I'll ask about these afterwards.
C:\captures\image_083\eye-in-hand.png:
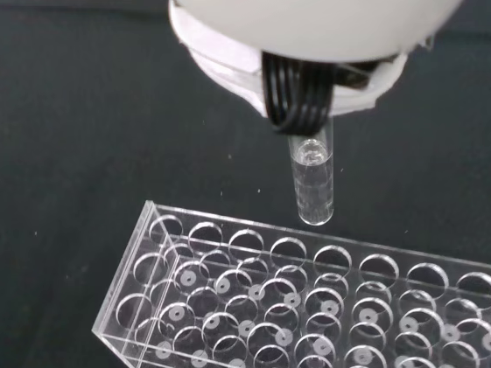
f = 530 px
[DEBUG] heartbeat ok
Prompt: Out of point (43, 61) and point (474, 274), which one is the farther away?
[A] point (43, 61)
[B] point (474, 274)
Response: A

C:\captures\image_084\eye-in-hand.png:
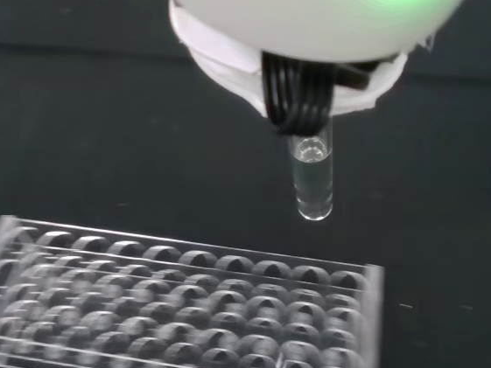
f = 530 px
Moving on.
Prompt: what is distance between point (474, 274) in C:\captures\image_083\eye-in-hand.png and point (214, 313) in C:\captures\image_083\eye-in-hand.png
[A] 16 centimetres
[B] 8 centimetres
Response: A

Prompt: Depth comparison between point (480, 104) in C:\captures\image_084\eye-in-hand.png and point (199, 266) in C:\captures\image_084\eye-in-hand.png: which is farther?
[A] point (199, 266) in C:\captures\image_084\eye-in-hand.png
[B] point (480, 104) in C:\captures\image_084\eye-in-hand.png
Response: B

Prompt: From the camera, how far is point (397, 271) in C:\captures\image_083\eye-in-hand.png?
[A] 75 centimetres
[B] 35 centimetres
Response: B

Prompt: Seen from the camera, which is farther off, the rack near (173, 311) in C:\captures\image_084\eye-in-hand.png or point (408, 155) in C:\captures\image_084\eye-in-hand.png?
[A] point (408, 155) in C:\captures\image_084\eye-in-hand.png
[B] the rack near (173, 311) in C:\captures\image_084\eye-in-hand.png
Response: A

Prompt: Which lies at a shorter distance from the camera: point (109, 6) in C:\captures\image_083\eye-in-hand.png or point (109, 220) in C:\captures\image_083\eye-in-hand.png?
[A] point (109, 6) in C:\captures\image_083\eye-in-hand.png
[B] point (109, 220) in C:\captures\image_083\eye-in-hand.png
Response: B

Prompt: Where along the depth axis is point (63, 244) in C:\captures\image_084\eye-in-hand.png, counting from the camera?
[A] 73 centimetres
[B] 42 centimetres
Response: B

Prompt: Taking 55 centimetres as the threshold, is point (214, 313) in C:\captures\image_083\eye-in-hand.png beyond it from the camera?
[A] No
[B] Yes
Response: A

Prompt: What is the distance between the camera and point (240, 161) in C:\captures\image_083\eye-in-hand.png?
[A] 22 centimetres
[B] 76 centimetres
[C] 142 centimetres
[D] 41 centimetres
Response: D

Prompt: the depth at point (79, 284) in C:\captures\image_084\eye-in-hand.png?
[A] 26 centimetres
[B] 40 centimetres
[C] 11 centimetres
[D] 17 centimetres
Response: B

